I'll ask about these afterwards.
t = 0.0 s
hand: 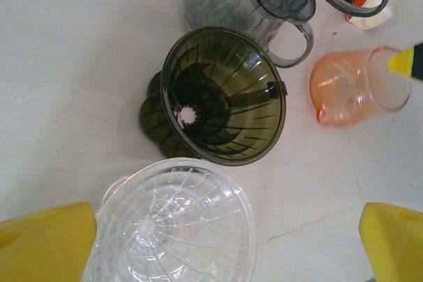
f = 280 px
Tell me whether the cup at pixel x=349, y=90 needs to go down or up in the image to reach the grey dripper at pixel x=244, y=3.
up
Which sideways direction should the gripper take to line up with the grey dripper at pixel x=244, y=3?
right
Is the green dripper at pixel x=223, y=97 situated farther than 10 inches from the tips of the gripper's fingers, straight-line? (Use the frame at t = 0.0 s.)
no
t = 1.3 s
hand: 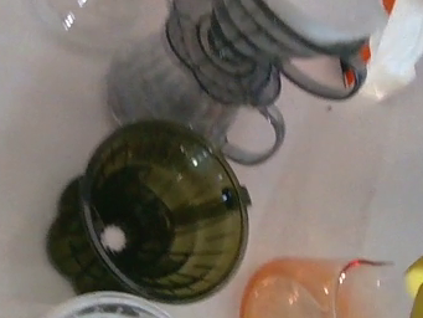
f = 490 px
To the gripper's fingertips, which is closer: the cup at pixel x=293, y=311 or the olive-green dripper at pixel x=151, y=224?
olive-green dripper
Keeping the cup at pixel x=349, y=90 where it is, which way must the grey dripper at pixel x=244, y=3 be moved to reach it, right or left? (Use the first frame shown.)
right
